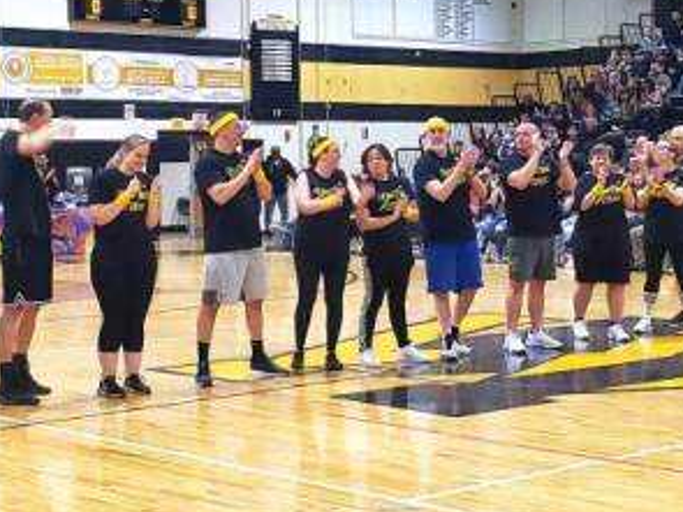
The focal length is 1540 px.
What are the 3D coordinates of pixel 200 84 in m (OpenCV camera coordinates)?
(-2.32, -2.81, 25.14)

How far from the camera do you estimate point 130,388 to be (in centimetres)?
927

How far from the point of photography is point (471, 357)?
10830 millimetres

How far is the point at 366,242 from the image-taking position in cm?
1006

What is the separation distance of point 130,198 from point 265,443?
1899 mm

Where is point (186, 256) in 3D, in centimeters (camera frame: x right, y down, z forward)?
(-223, 0, 2199)

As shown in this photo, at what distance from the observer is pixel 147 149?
29.7 feet

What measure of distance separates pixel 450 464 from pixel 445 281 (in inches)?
133

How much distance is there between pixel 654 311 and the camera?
45.6ft

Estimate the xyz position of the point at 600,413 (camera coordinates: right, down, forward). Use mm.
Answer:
(1416, 862, 8537)

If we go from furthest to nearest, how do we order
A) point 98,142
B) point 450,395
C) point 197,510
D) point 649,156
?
point 98,142 > point 649,156 > point 450,395 > point 197,510

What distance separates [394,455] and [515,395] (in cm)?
198

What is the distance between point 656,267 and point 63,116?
13.3 metres

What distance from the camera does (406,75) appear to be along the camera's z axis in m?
27.8

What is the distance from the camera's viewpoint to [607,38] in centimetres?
2819

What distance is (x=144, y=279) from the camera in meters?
8.94

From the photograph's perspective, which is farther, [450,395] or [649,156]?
[649,156]

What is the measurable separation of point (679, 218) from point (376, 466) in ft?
17.8

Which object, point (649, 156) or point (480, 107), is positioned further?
point (480, 107)

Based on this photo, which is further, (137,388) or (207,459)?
(137,388)

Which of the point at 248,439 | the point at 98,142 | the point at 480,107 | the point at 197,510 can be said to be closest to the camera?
the point at 197,510

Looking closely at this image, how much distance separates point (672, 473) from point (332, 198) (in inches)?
138

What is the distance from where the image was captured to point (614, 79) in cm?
2598
